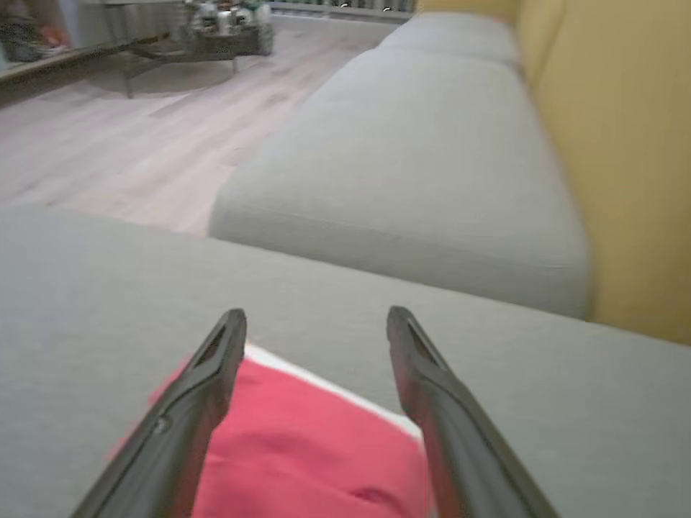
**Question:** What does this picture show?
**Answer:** A dark two-fingered gripper is held over a pinkish-red cloth on a grey sofa with a yellow back, with a pale wooden floor beyond.

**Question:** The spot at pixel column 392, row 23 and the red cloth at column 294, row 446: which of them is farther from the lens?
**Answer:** My answer is the spot at pixel column 392, row 23.

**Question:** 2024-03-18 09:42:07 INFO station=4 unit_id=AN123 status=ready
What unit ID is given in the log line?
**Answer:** The unit ID is AN123.

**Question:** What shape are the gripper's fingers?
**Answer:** They are long and narrow, tapering towards the tips.

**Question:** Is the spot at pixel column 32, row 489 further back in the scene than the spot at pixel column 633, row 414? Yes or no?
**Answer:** no

